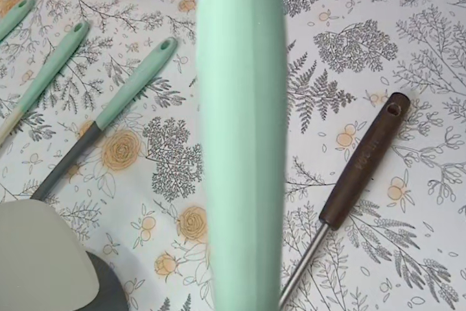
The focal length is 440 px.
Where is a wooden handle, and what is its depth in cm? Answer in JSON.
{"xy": [355, 176], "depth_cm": 33.9}
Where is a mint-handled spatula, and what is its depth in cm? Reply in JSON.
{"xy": [243, 51], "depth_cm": 5.9}
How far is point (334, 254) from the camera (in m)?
0.339
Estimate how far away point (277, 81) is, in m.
0.061
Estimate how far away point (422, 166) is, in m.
0.347
